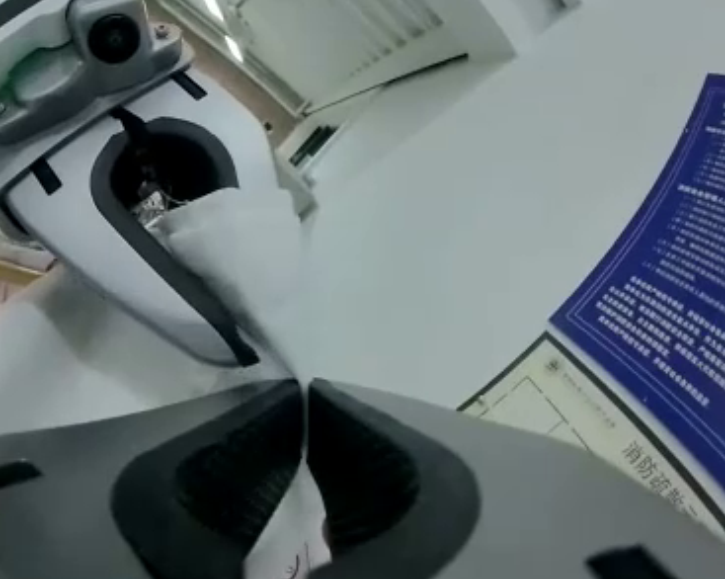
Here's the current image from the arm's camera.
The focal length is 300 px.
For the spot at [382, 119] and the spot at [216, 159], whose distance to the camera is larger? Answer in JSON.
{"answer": "spot at [382, 119]"}

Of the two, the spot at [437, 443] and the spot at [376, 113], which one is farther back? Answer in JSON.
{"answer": "spot at [376, 113]"}

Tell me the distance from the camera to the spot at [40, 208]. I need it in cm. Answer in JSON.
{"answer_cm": 7.4}

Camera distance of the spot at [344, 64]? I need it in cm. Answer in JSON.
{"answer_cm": 233.4}

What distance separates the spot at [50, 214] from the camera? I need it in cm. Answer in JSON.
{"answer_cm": 7.6}

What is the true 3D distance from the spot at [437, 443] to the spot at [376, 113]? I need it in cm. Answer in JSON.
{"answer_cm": 178.6}

